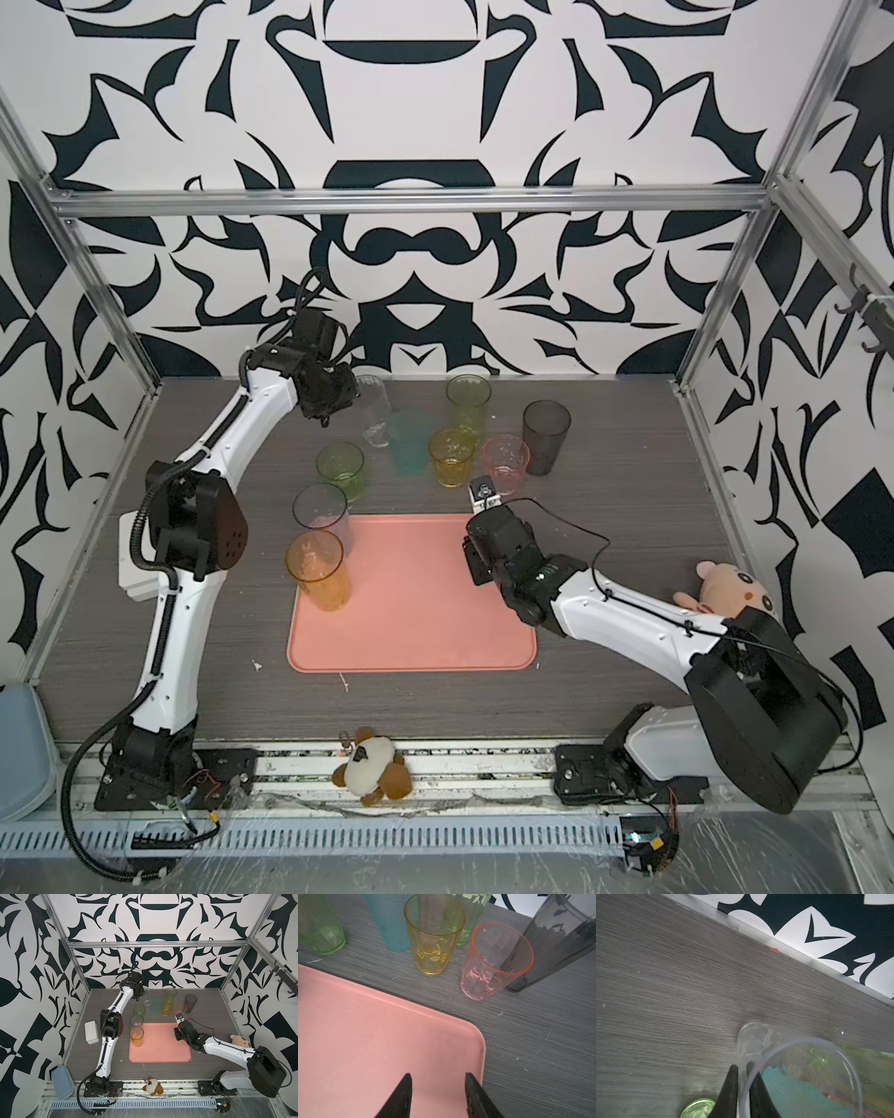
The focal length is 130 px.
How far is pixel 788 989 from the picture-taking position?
0.253 m

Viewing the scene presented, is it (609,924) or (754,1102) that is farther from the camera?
(609,924)

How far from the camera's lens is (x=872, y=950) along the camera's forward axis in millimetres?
239

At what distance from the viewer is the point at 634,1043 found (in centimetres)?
16.5

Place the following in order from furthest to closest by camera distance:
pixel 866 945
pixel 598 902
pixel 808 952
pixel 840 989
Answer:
pixel 840 989 → pixel 808 952 → pixel 866 945 → pixel 598 902

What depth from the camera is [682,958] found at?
184mm

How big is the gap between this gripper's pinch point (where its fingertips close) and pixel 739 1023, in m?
0.123

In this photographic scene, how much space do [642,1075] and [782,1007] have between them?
9.50 inches

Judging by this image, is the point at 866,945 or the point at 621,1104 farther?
the point at 866,945

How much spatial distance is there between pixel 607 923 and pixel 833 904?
1.004 ft

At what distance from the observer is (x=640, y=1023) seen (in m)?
0.167

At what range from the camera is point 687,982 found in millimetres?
187

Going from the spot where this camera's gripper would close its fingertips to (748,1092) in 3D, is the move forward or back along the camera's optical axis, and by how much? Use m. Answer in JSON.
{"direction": "back", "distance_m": 0.025}

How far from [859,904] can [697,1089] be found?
338 mm

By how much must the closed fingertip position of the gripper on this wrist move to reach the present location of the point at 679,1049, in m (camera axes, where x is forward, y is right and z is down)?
(0.088, -0.094, 0.012)

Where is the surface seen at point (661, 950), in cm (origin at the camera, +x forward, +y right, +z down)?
(17.5, -12.0, -7.5)

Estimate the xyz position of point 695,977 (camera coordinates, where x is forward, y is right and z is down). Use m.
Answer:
(0.191, -0.077, -0.042)

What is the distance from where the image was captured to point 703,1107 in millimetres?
192

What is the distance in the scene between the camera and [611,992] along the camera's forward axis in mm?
156

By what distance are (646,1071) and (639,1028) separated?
0.056 m

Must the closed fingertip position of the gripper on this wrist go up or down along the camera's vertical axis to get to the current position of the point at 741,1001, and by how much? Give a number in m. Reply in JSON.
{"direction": "up", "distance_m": 0.056}

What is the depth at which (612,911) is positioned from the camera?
6.09 inches

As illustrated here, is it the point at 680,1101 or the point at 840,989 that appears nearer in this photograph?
the point at 680,1101

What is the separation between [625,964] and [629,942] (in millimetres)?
28

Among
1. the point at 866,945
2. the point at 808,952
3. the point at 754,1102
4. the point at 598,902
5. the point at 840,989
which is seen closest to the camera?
the point at 754,1102

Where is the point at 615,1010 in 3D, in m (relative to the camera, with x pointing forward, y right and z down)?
(0.158, -0.167, 0.005)

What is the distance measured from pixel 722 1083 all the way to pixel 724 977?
0.527 feet
